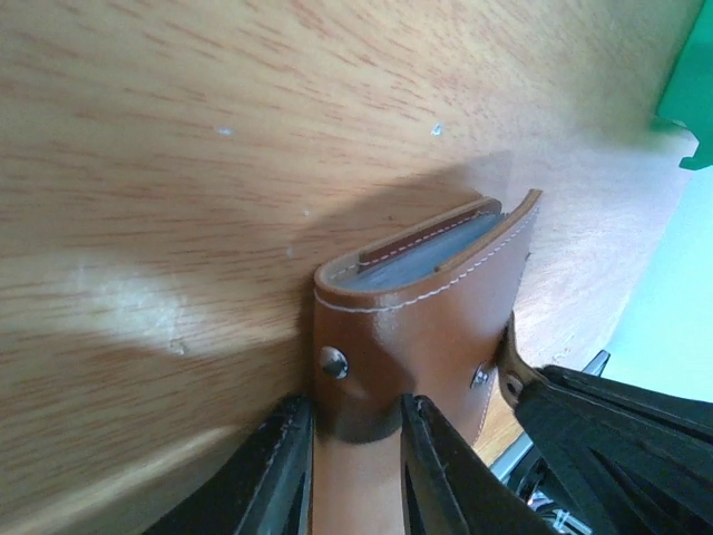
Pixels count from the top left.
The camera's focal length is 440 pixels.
Is the surface at column 160, row 394 set back farther from the camera than the surface at column 471, row 406? (Y/N) N
how far is the surface at column 143, row 161 from the surface at column 160, row 394 in real life
Reply in plain English. approx 0.036 m
Depth of the surface at column 449, row 443 from the viewer? Reply in plain English. The camera is 0.071 m from the surface at column 449, row 443.
Can you tell me which is farther away, the surface at column 349, row 281 or the surface at column 143, row 161? Reply in plain English. Looks like the surface at column 349, row 281.
What's the distance from my viewpoint to the surface at column 217, row 474? Reply in plain English. It's about 0.061 m away.
how far between the surface at column 349, row 281 and the surface at column 217, row 474
Reply in plain English. Roughly 0.040 m.
